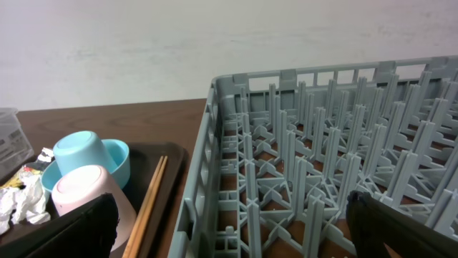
1. The white tissue at (x=26, y=200): which way does the light-blue bowl at (x=117, y=147) have to move to get there, right or left?
left
2. The brown tray at (x=147, y=153) doesn't move. Which way, right or left, does the white tissue at (x=26, y=200) need to travel in the image to reach it?
right
3. in the photo, does the brown tray at (x=147, y=153) have to go down or up to get to the white tissue at (x=26, y=200)?
down
4. For reaching the white tissue at (x=26, y=200), does the light-blue bowl at (x=117, y=147) go up or down in the picture?
down
